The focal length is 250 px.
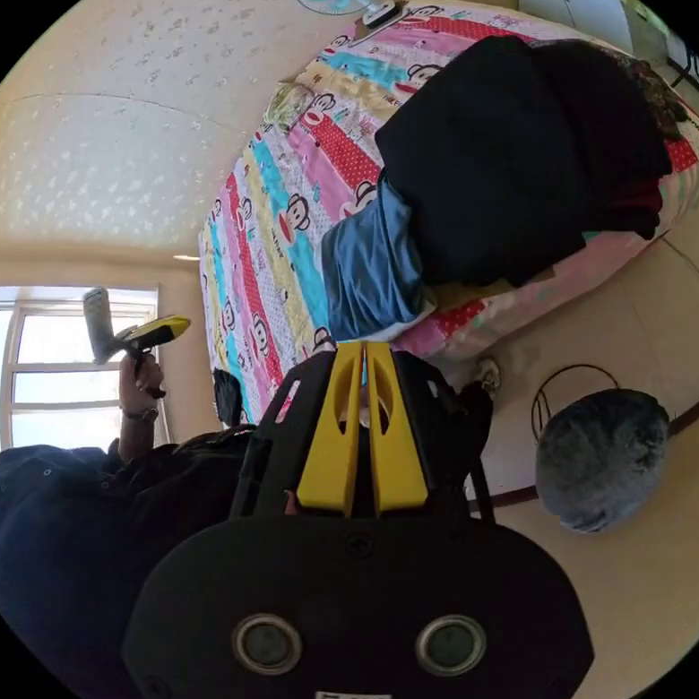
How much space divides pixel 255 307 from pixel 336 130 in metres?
0.82

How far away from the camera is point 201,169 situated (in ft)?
4.39

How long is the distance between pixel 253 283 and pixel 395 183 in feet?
2.98

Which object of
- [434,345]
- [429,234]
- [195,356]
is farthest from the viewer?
[195,356]

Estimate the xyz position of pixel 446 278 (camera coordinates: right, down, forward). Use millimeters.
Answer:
(155, -115, 376)

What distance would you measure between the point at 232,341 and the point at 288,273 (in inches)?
23.15

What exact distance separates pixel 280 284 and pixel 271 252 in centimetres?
17.6

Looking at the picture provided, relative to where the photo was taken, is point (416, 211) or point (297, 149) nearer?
point (416, 211)

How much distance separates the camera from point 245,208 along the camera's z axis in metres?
1.22

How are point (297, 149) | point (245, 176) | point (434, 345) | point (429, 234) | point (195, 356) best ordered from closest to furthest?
1. point (429, 234)
2. point (434, 345)
3. point (297, 149)
4. point (245, 176)
5. point (195, 356)

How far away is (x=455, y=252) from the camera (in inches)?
13.47

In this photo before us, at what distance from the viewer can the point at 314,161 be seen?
0.83 m

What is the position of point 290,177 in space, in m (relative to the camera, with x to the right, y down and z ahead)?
(-0.260, -0.748, 0.936)

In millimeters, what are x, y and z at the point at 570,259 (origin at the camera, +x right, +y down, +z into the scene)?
(369, -153, 306)

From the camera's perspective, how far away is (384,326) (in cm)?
46.7

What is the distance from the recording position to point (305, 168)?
2.847 feet

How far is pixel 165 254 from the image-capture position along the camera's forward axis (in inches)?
74.21

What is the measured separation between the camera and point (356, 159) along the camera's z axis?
0.69 metres

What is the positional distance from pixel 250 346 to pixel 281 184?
30.11 inches

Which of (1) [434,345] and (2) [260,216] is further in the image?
(2) [260,216]

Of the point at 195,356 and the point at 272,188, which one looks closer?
the point at 272,188

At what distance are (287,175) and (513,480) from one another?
181.3 cm

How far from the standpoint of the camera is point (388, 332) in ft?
1.56
